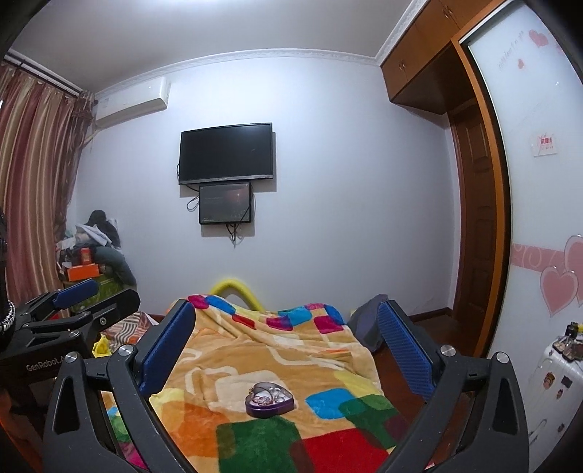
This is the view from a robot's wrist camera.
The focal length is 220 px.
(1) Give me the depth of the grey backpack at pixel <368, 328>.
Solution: 56.3 inches
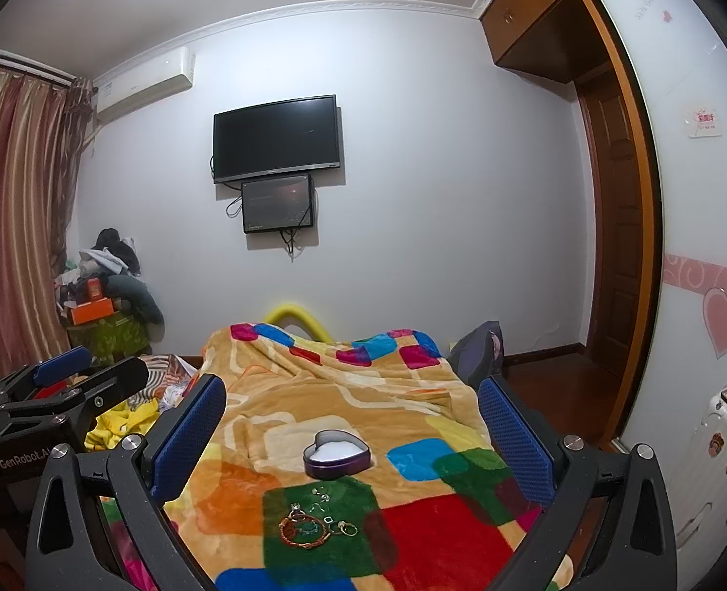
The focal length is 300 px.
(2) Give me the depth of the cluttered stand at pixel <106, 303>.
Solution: 48.7 inches
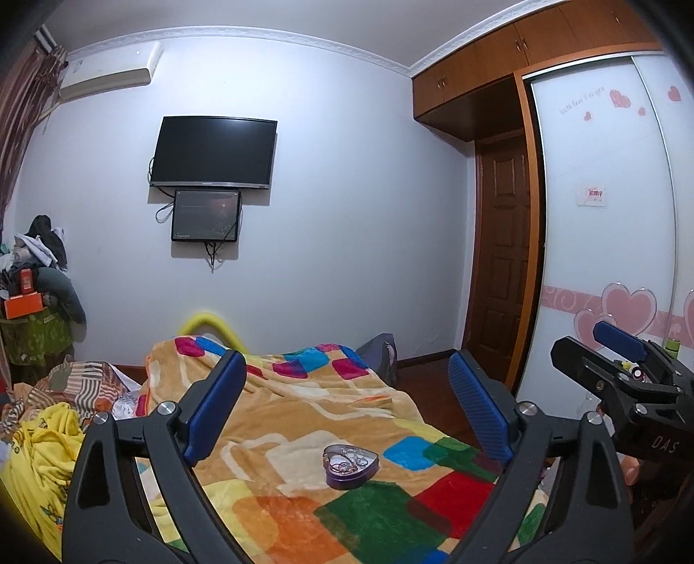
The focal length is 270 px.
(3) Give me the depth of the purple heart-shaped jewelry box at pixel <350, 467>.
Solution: 15.0 inches
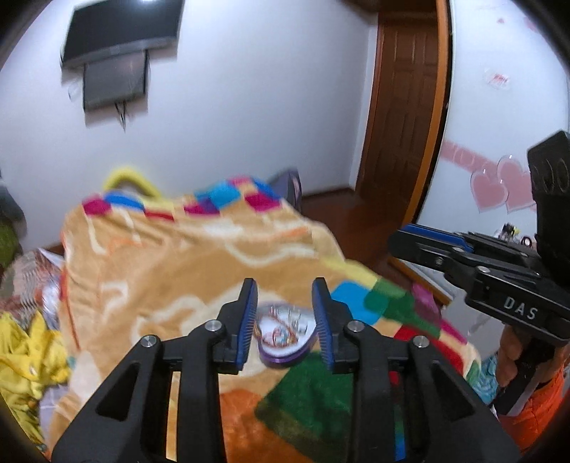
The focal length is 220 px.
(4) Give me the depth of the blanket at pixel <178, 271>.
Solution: 13.9 inches
